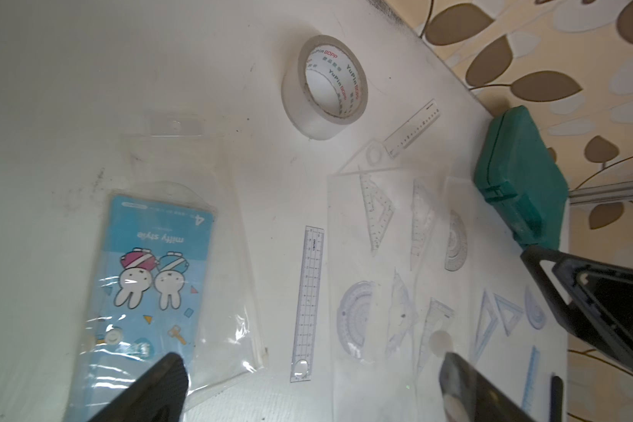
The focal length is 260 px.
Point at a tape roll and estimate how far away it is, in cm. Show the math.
Pixel: (325, 85)
Endpoints: (286, 112), (358, 61)
Apparent size = sqrt((358 - 286)^2 + (112 - 61)^2) = 88 px
True size: about 10.5 cm
Distance from the camera = focal length * true size / apparent size = 260 * 10.5 / 88 = 31.0 cm
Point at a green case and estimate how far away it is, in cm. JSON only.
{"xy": [519, 179], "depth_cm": 46.5}
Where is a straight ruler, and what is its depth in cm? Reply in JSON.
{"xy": [302, 355], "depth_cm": 28.8}
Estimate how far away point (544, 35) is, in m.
0.427
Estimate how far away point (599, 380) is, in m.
0.616
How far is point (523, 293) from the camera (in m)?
0.544
